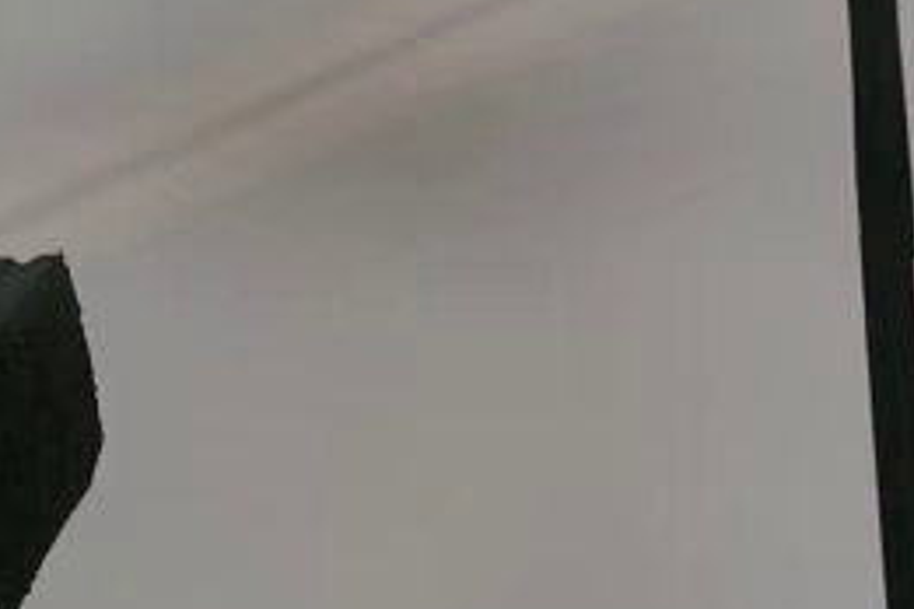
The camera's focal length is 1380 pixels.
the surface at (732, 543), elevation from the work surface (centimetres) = 0.0
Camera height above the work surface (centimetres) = 42.9
